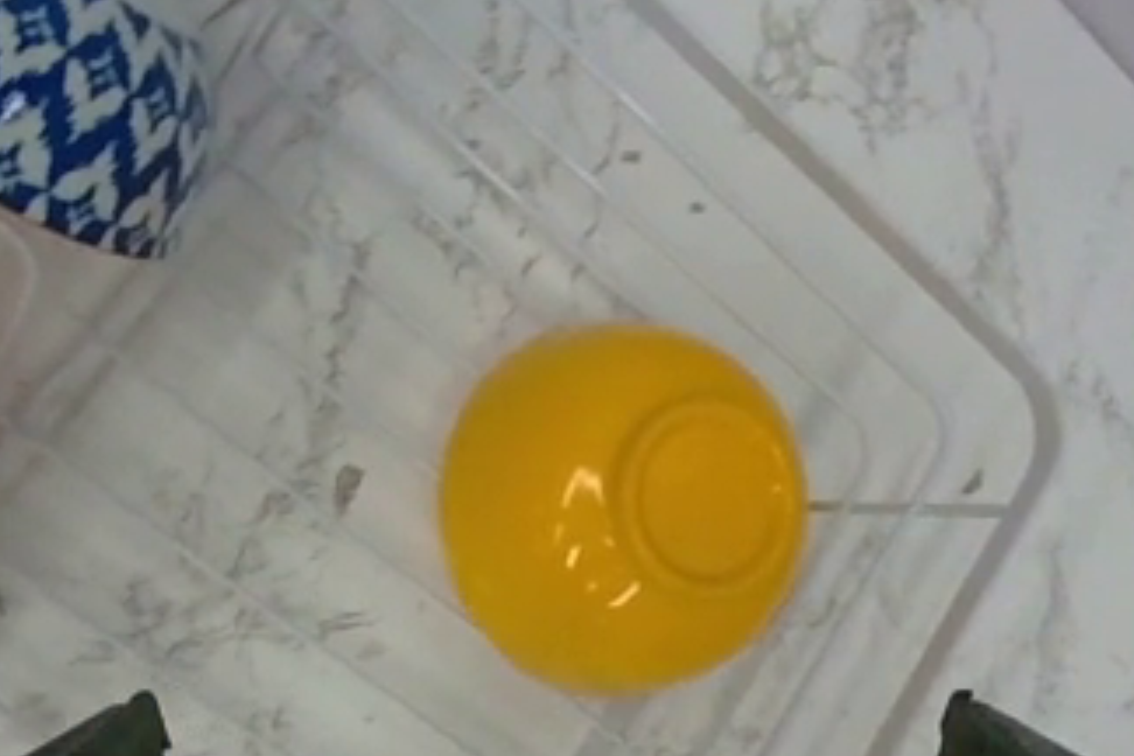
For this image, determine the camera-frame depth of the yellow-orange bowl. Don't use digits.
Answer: Three hundred fifty millimetres
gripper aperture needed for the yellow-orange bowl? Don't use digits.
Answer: Ninety-nine millimetres
